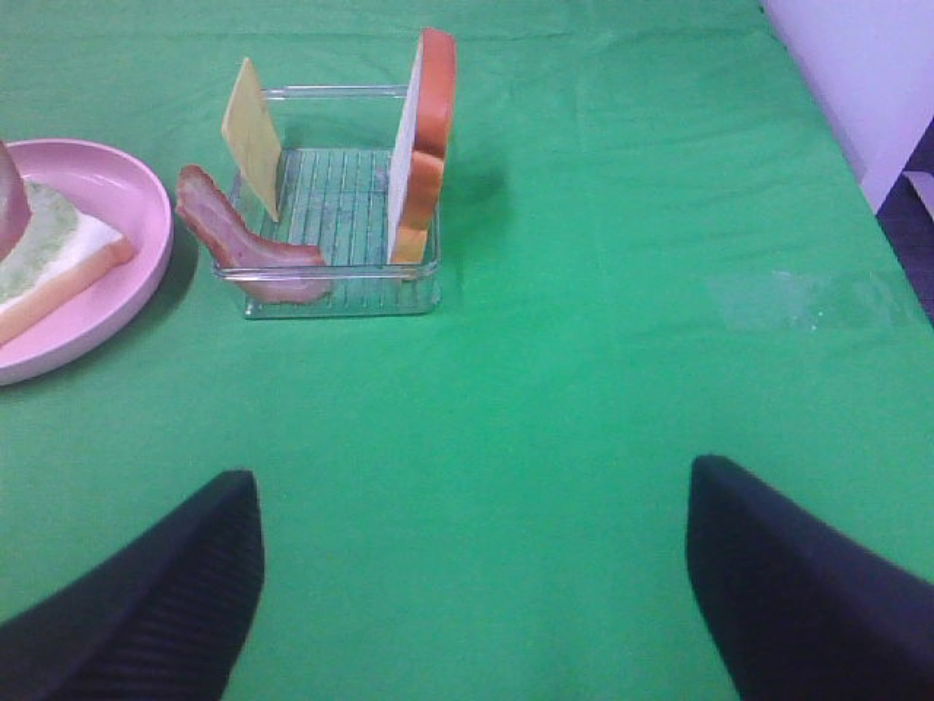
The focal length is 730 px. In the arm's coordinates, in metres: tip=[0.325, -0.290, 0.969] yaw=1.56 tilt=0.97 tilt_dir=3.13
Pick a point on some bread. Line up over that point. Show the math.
Bread: pixel (416, 167)
Spot straight below the gripper: below the picture
Error right in the picture ≈ -0.022 m
Error up in the picture ≈ 0.267 m
Picture right, in the arm's axes = (cos(yaw), sin(yaw)) = (cos(1.56), sin(1.56)) = (0.011, 1.000)
Picture up, in the arm's axes = (-sin(yaw), cos(yaw)) = (-1.000, 0.011)
Move = error right × picture right + error up × picture up = -0.022 × (0.011, 1.000) + 0.267 × (-1.000, 0.011) = (-0.267, -0.019) m
Goal = tip + move = (0.325, -0.290) + (-0.267, -0.019) = (0.058, -0.309) m
Distance to move = √((-0.267)² + (-0.019)²) = 0.268 m
Already lined up (within 0.02 m)? 0.268 ≥ 0.02, so no
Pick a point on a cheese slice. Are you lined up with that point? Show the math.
Cheese slice: pixel (66, 249)
Spot straight below the gripper: below the picture
Error right in the picture ≈ -0.245 m
Error up in the picture ≈ 0.264 m
Picture right, in the arm's axes = (cos(yaw), sin(yaw)) = (cos(1.56), sin(1.56)) = (0.011, 1.000)
Picture up, in the arm's axes = (-sin(yaw), cos(yaw)) = (-1.000, 0.011)
Move = error right × picture right + error up × picture up = -0.245 × (0.011, 1.000) + 0.264 × (-1.000, 0.011) = (-0.267, -0.242) m
Goal = tip + move = (0.325, -0.290) + (-0.267, -0.242) = (0.058, -0.532) m
Distance to move = √((-0.267)² + (-0.242)²) = 0.360 m
Lined up (within 0.02 m)? 0.360 ≥ 0.02, so no
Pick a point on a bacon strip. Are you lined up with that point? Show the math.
Bacon strip: pixel (202, 205)
Spot straight below the gripper: below the picture
Error right in the picture ≈ -0.144 m
Error up in the picture ≈ 0.252 m
Picture right, in the arm's axes = (cos(yaw), sin(yaw)) = (cos(1.56), sin(1.56)) = (0.011, 1.000)
Picture up, in the arm's axes = (-sin(yaw), cos(yaw)) = (-1.000, 0.011)
Move = error right × picture right + error up × picture up = -0.144 × (0.011, 1.000) + 0.252 × (-1.000, 0.011) = (-0.254, -0.141) m
Goal = tip + move = (0.325, -0.290) + (-0.254, -0.141) = (0.071, -0.431) m
Distance to move = √((-0.254)² + (-0.141)²) = 0.291 m
Lined up (within 0.02 m)? 0.291 ≥ 0.02, so no
